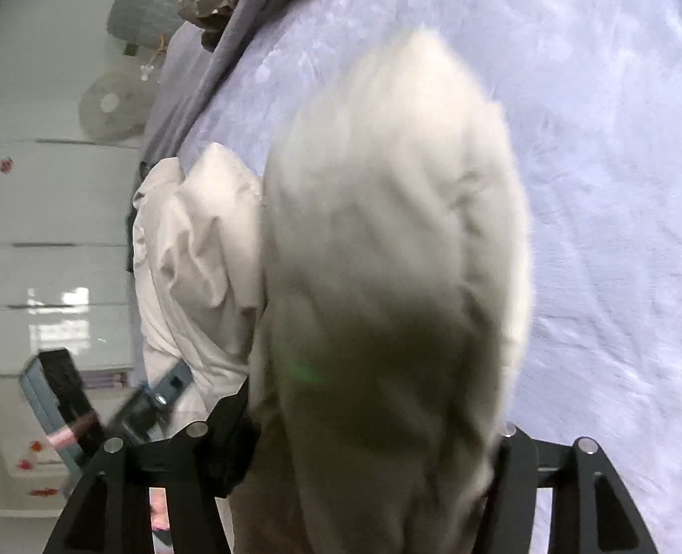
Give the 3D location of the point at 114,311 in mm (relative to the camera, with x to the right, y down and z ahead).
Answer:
(-1347, 182, 1450)

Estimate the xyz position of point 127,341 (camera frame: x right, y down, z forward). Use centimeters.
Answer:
(-127.8, 36.7, 147.6)

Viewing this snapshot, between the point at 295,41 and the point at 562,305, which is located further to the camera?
the point at 295,41

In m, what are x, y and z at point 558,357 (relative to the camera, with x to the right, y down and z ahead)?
(0.081, 0.029, 0.090)

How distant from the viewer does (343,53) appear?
211 millimetres

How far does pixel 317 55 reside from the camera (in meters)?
0.24

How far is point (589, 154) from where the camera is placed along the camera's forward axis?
8.5 centimetres

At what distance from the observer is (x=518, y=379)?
0.10m

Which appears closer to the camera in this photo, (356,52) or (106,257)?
(356,52)

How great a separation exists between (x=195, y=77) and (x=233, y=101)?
1.033ft

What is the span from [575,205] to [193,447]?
152 millimetres

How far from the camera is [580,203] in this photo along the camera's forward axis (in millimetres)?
89

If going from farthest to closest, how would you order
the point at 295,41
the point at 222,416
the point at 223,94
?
the point at 223,94 > the point at 295,41 > the point at 222,416

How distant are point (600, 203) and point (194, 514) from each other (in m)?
0.15

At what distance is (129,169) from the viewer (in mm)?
1615

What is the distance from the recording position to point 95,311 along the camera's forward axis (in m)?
1.36

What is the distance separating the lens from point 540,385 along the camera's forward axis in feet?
0.30

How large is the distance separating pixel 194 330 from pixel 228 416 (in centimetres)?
6.7

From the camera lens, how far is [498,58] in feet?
0.39

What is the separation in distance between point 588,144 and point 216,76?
21.99 inches

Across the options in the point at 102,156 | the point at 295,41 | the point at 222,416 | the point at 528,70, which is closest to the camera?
the point at 222,416

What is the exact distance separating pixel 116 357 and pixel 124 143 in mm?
1419

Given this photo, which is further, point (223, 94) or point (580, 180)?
point (223, 94)
